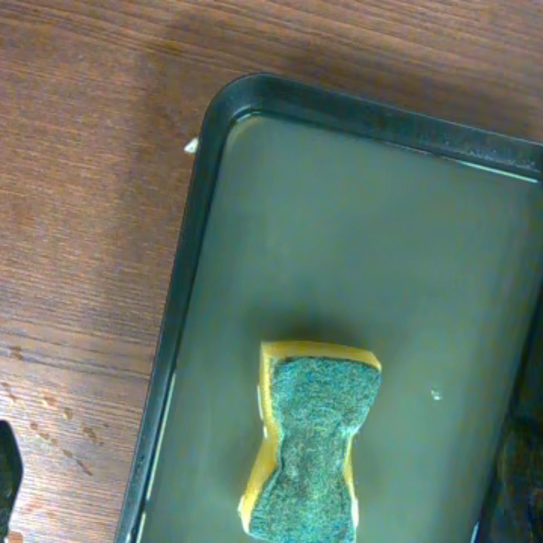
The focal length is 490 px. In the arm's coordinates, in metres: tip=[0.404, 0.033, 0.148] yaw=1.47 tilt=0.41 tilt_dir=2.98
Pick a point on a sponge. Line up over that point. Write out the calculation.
Sponge: at (317, 376)
Spot straight below the gripper: (252, 324)
Error right in the picture: about 0.030 m
Error up in the picture: about -0.020 m
Picture right, in the arm's axes = (cos(yaw), sin(yaw)) = (cos(1.47), sin(1.47)) = (0.101, 0.995)
Picture up, in the arm's axes = (-sin(yaw), cos(yaw)) = (-0.995, 0.101)
Move = error right * picture right + error up * picture up = 0.030 * (0.101, 0.995) + (-0.020) * (-0.995, 0.101) = (0.023, 0.028) m
Target = tip + move = (0.404, 0.033) + (0.023, 0.028) = (0.427, 0.061) m
Distance to move = sqrt(0.023^2 + 0.028^2) = 0.036 m
Already lined up (within 0.02 m)? 0.036 >= 0.02, so no
